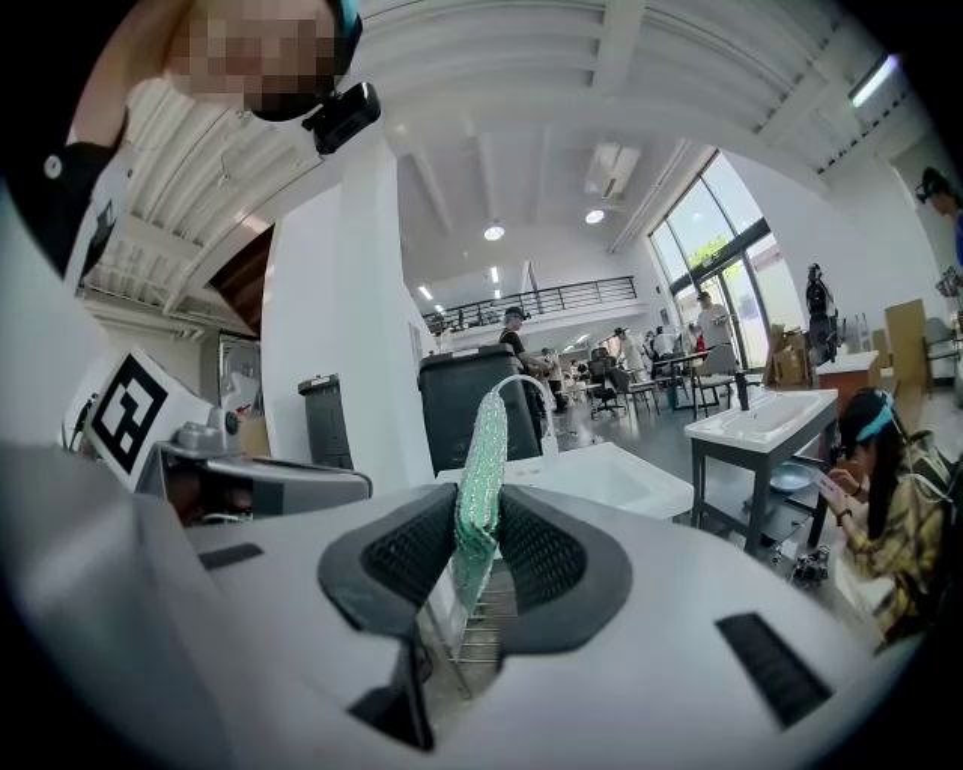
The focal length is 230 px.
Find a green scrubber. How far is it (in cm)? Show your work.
Location: (483, 460)
Edge pixels: (457, 497), (498, 501)
Span in the image = sqrt((498 - 457)^2 + (501 - 497)^2) = 41 px
Physical span: about 1.8 cm
Depth = focal length * physical span / span in the image = 230 * 1.8 / 41 = 10.1 cm
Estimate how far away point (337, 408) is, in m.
1.063
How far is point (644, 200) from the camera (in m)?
3.455
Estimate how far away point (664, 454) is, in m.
1.625
